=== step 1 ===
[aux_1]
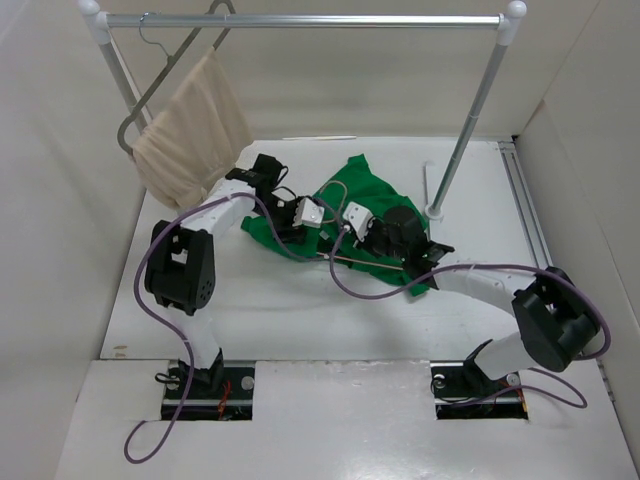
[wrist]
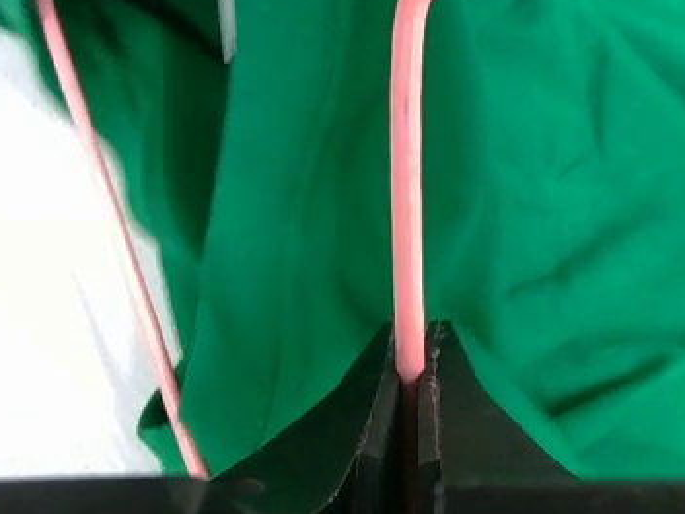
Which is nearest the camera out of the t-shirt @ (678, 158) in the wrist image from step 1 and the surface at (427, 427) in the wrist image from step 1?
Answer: The surface at (427, 427) in the wrist image from step 1
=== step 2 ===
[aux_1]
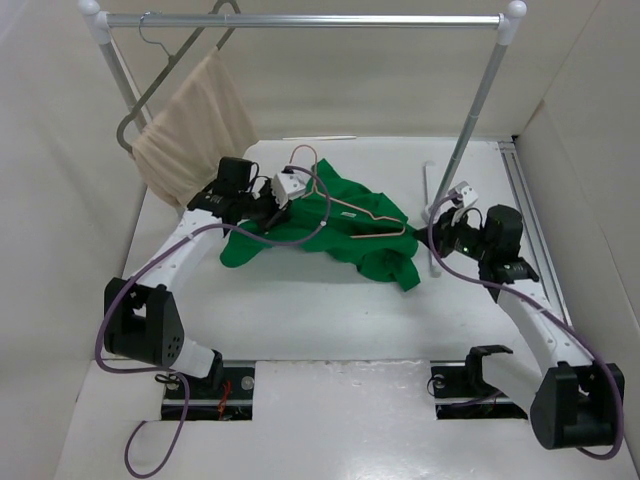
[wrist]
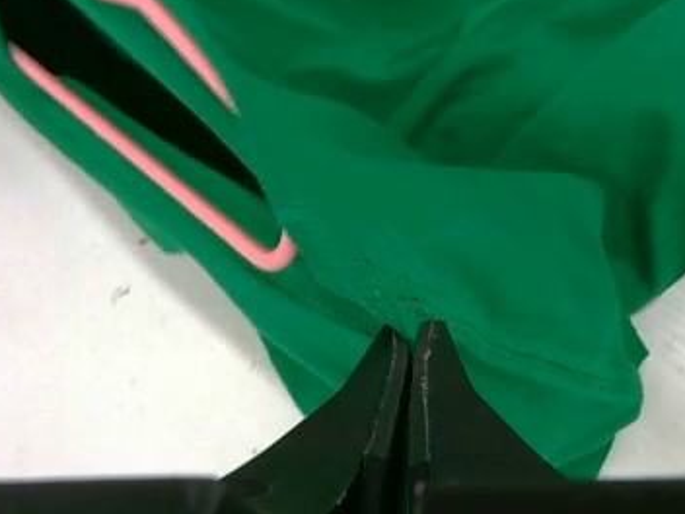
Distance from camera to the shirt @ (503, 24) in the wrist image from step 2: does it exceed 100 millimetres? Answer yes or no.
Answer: Yes
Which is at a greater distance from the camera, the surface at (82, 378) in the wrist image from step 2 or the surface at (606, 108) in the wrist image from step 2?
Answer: The surface at (82, 378) in the wrist image from step 2
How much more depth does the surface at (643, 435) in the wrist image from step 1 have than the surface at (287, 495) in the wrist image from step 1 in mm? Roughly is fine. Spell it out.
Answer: One hundred seventy-seven millimetres
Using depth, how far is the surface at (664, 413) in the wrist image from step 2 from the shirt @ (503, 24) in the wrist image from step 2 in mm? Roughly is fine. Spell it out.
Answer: One hundred seventy-eight millimetres
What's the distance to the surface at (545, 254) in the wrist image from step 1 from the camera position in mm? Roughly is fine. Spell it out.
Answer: Two hundred sixty-four millimetres
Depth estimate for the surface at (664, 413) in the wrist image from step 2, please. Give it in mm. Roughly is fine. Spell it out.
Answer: Two hundred sixty-eight millimetres
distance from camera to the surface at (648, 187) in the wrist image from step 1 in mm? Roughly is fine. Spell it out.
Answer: Two hundred seventy-four millimetres
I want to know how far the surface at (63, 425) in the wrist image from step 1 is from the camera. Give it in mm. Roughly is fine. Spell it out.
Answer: Two hundred thirty millimetres
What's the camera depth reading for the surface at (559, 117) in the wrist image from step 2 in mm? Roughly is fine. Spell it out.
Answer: Two hundred ninety-five millimetres
